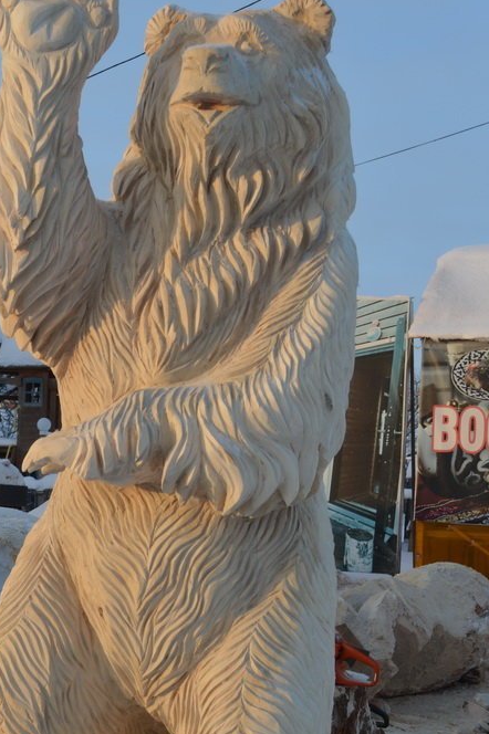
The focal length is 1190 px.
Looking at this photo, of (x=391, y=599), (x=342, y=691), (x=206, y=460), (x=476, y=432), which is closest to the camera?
(x=206, y=460)

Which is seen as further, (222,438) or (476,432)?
(476,432)

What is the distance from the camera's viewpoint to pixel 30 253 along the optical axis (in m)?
2.30

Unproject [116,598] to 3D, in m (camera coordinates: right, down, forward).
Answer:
(-0.24, 0.44, 2.24)

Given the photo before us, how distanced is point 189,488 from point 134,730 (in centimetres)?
55

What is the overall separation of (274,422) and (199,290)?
0.34 m

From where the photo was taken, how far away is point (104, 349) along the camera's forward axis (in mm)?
2394

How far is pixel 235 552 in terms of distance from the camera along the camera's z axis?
2242 millimetres

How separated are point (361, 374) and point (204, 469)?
28.2 feet

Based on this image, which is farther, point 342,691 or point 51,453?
point 342,691

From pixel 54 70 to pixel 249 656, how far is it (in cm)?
116

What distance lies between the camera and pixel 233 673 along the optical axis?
2.17 meters

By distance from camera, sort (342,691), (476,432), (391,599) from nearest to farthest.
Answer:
(342,691)
(391,599)
(476,432)

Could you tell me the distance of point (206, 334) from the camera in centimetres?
232

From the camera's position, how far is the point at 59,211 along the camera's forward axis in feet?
7.53

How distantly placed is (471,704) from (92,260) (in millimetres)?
4928

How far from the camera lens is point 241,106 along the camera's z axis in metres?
2.31

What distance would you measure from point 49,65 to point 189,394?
27.0 inches

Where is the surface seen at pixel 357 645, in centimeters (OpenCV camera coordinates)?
(59, 145, 621)

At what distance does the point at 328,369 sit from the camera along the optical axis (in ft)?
7.30

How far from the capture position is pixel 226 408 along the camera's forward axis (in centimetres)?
216

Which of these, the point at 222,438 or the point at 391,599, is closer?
the point at 222,438

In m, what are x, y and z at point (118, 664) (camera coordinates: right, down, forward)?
(-0.24, 0.57, 2.24)
